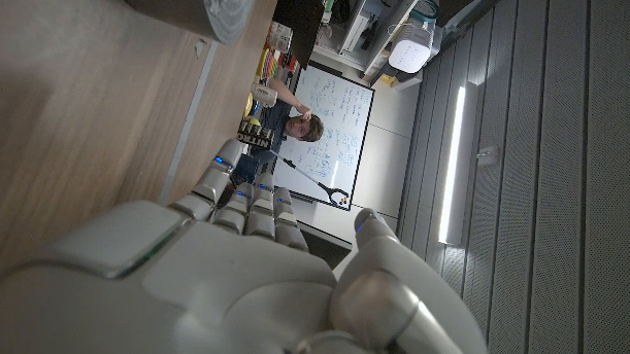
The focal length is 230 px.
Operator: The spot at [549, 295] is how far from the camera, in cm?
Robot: roughly 117.6 cm
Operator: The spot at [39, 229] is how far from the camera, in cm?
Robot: roughly 10.8 cm
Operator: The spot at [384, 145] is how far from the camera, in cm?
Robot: roughly 256.7 cm
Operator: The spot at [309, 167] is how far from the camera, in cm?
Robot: roughly 212.0 cm
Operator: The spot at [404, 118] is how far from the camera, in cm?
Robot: roughly 266.9 cm
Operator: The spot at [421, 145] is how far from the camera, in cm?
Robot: roughly 251.8 cm
